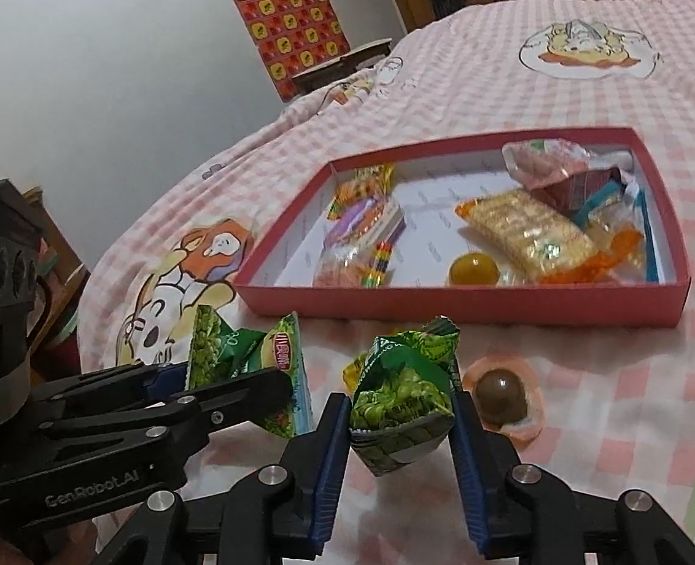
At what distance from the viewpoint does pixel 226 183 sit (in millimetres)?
577

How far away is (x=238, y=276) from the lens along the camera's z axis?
0.271 m

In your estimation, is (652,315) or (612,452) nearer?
(612,452)

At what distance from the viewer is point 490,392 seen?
154mm

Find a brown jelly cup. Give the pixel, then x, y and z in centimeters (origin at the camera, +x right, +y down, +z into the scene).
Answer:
(499, 391), at (6.6, 4.8, 15.1)

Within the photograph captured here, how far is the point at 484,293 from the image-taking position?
169 mm

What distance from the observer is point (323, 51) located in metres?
2.275

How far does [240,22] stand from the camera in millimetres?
1740

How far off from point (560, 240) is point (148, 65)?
1.932 m

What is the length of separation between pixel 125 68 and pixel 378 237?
1.794 meters

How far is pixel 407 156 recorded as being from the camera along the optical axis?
326 mm

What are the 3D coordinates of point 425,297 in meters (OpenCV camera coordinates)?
(0.040, 0.008, 0.189)

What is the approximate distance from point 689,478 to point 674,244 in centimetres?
11.7

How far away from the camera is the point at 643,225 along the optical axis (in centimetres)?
14.9

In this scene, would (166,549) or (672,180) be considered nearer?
(166,549)

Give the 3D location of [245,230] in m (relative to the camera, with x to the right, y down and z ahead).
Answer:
(-0.113, -0.058, 0.406)

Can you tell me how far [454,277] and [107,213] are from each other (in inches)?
66.14

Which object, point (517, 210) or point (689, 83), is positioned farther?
point (689, 83)
